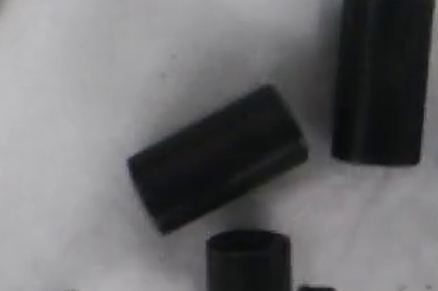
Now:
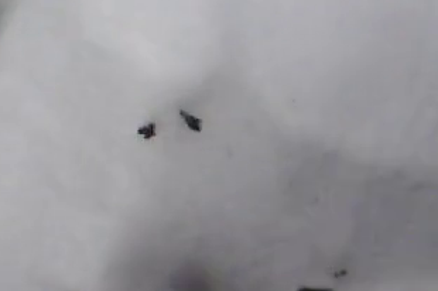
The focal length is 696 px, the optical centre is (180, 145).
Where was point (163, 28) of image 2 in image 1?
out of view
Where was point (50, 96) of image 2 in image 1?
out of view
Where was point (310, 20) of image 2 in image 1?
out of view
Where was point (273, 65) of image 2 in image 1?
out of view
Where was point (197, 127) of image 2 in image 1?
out of view
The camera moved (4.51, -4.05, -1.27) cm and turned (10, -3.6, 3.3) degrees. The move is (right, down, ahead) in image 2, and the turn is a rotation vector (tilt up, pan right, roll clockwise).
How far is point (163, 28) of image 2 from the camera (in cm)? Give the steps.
Same point in image 1: out of view, so can't triangulate
Depth ≈ 17.0 cm
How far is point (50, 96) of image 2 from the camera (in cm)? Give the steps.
Same point in image 1: out of view, so can't triangulate
Depth ≈ 17.0 cm
